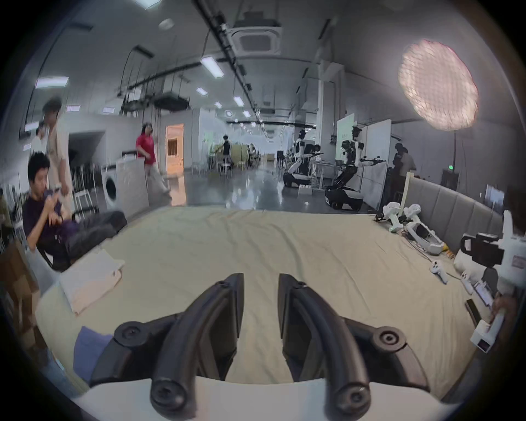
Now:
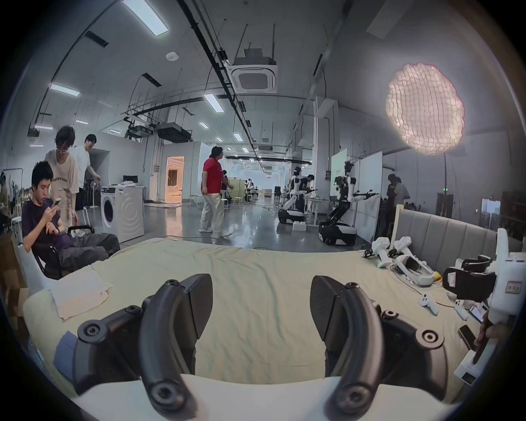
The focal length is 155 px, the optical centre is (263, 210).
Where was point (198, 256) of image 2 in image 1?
[211, 220]
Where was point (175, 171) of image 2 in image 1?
[174, 141]
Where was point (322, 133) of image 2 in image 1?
[328, 97]
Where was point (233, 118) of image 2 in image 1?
[232, 82]
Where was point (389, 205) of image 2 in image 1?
[396, 174]
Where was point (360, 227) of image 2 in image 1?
[366, 193]
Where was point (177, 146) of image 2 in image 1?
[174, 115]
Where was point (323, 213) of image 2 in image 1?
[328, 178]
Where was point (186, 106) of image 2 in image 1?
[182, 73]
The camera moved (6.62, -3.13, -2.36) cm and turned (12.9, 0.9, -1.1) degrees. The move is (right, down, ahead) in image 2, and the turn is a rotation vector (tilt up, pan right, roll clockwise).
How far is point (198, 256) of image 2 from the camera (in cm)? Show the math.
In image 1: (211, 220)
Lens distortion: too large to triangulate
Depth by eye ≈ 81.1 cm
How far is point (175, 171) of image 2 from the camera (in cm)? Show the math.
In image 1: (174, 141)
Lens distortion: too large to triangulate
Depth by eye ≈ 666.9 cm
